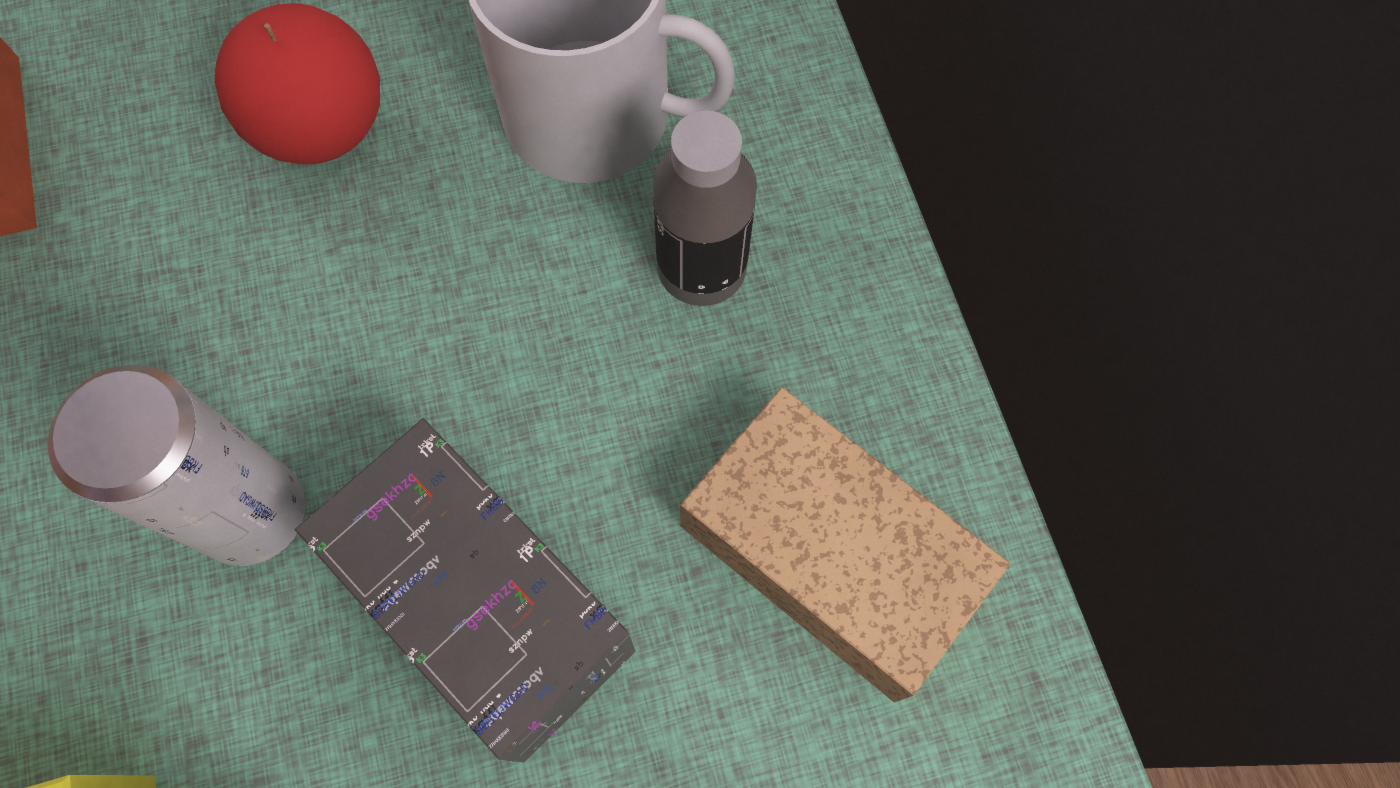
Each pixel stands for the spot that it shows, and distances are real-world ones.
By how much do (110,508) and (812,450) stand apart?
0.28m

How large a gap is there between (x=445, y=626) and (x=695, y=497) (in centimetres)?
12.0

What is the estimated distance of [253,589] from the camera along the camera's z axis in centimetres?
51.1

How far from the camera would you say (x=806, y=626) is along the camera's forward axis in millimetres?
500

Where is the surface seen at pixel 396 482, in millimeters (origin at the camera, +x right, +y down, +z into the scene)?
(-127, 37, 453)

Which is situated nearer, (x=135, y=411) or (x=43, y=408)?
(x=135, y=411)

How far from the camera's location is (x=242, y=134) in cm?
54.6

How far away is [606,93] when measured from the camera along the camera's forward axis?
51.6 centimetres

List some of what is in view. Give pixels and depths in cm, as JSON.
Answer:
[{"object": "can", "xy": [174, 466], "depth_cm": 39.6}]

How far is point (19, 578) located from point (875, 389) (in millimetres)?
420

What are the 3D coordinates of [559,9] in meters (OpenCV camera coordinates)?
(-0.076, -0.207, 0.584)

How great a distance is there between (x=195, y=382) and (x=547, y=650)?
248 millimetres

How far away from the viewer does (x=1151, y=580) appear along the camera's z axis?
864mm

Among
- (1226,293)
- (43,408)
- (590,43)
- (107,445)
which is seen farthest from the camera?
(1226,293)

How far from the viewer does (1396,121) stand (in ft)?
1.66

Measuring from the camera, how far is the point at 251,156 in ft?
1.93

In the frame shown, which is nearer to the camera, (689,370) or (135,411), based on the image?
(135,411)

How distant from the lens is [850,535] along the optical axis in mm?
477
